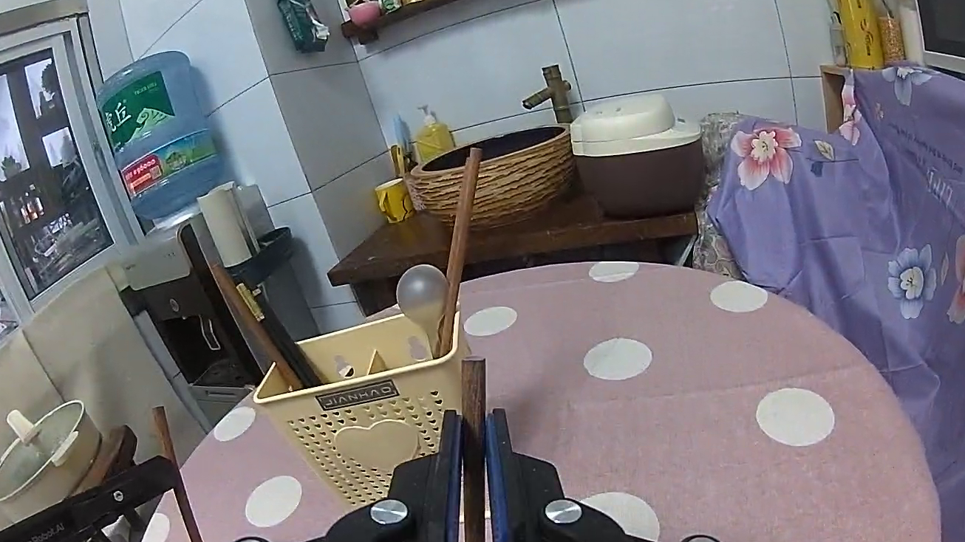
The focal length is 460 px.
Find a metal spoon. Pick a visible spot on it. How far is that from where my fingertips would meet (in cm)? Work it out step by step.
Where the fingertips would meet: at (476, 433), depth ≈ 12.9 cm
Metal spoon: at (420, 286), depth ≈ 29.9 cm
Forward = object depth − fingertip depth = 29.9 − 12.9 = 17.0 cm
Right of the fingertips ≈ -3.6 cm
Down from the fingertips ≈ -5.1 cm
Straight-line distance = √(forward² + right² + down²) = √(17.0² + (-3.6)² + (-5.1)²) = 18.1 cm
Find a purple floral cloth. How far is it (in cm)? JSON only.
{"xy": [839, 236], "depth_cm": 56.3}
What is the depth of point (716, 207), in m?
0.692
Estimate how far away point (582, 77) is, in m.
1.052
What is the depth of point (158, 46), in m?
0.871
